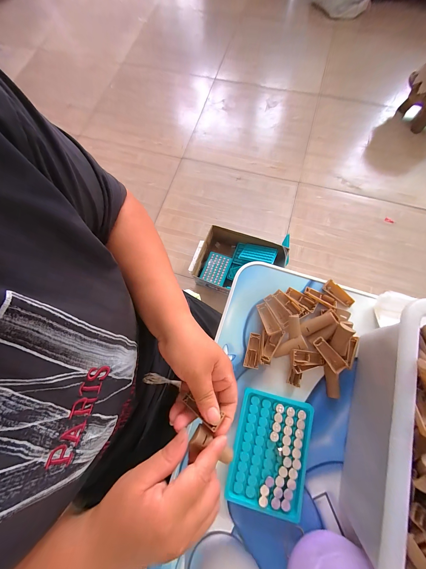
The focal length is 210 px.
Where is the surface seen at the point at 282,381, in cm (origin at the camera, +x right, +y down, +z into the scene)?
(10.2, 14.3, 31.0)

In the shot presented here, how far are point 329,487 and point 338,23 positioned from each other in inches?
88.73

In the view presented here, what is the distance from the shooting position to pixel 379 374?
11.47 inches

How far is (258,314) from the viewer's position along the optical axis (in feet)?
1.082

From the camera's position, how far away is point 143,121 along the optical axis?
3.653 ft

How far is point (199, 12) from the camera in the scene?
146.5 centimetres

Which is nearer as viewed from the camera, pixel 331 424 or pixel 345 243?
pixel 331 424

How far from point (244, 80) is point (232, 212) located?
78.3cm

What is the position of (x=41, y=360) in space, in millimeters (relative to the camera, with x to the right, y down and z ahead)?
(-137, 60, 167)

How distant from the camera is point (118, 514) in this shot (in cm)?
17.9

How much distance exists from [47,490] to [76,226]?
0.226m

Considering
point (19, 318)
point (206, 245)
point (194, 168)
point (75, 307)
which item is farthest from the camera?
point (194, 168)

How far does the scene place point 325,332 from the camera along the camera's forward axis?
0.308 meters

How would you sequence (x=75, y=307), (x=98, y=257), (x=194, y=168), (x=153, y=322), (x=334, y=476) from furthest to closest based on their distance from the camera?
1. (x=194, y=168)
2. (x=334, y=476)
3. (x=153, y=322)
4. (x=98, y=257)
5. (x=75, y=307)

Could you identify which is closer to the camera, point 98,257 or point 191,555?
point 98,257

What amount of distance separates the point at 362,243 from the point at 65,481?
1119 mm

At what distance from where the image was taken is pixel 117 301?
0.223m

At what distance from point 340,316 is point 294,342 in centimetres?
8.1

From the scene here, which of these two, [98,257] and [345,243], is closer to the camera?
[98,257]

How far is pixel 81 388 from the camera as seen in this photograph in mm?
191

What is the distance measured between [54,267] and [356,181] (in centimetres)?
126.5

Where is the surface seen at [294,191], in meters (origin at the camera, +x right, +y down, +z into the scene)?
(0.390, -0.448, 1.010)

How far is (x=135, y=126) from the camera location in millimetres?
1114
